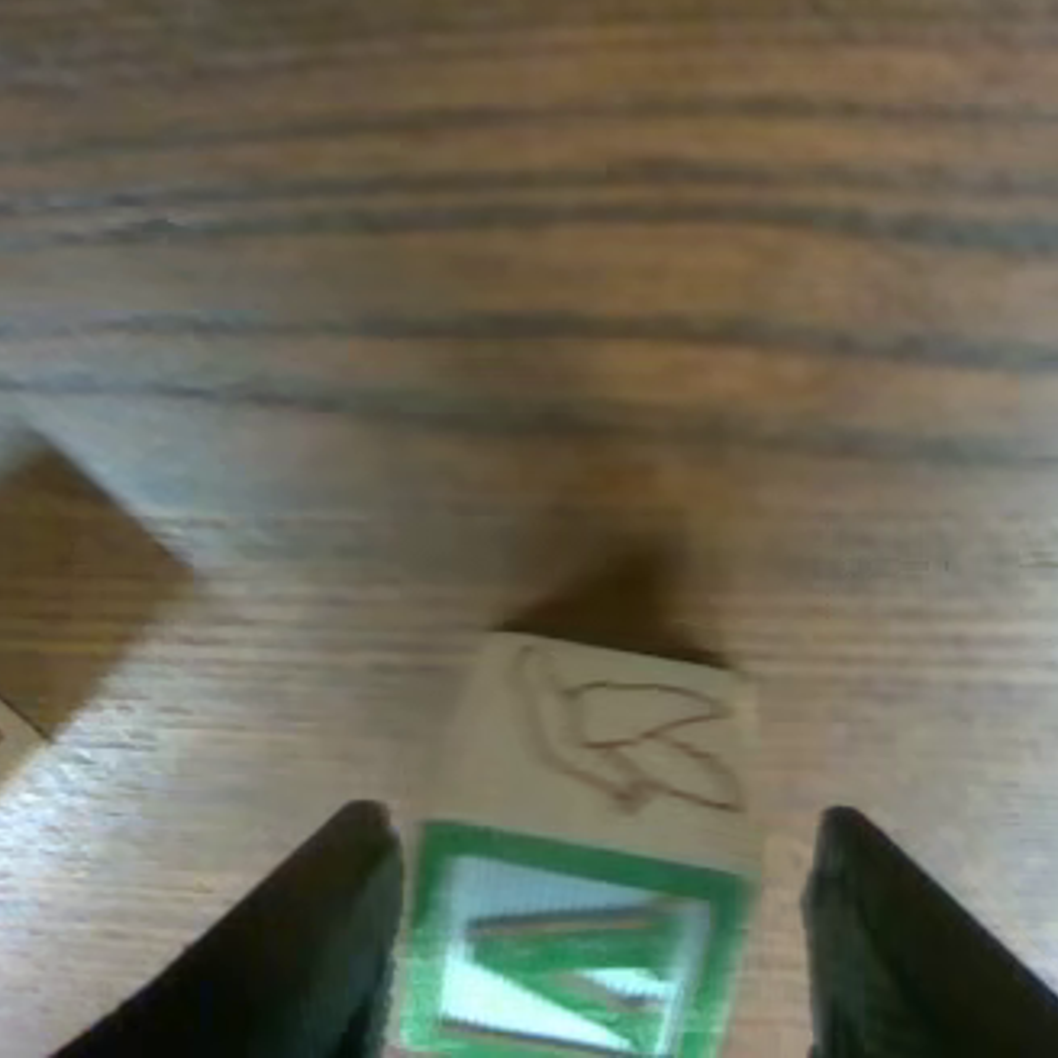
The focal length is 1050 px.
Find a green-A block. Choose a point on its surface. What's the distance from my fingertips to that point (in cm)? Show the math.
Where the fingertips would meet: pixel (595, 858), depth ≈ 9.5 cm
Green-A block: pixel (575, 949), depth ≈ 8.8 cm
Ahead = object depth - fingertip depth = 8.8 - 9.5 = -0.7 cm
Right of the fingertips ≈ -0.2 cm
Down from the fingertips ≈ 0.5 cm
Distance = √(ahead² + right² + down²) = √((-0.7)² + (-0.2)² + 0.5²) = 0.9 cm
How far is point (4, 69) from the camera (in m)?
0.098
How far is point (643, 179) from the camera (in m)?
0.096
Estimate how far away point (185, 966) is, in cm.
6.4
